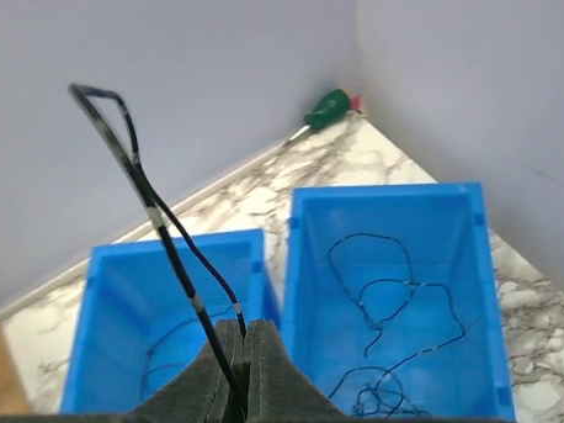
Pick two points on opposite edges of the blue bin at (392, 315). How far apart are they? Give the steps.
Physical size: about 14.9 cm
Edge pixels: (284, 308), (497, 301)
Apparent size = sqrt((497 - 284)^2 + (308 - 301)^2) = 213 px
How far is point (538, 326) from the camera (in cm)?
43.0
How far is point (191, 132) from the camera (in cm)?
52.4
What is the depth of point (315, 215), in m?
0.419
